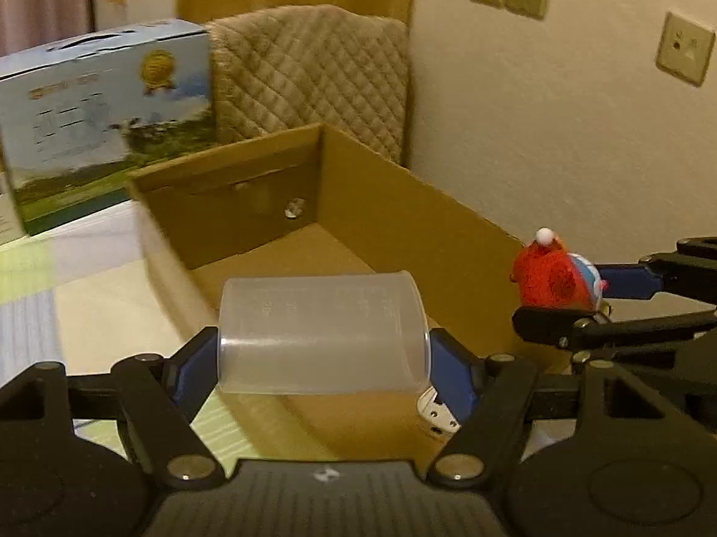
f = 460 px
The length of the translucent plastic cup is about 2.6 in.
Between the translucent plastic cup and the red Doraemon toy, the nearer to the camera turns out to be the translucent plastic cup.
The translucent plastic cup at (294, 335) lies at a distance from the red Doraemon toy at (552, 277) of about 5.4 in.
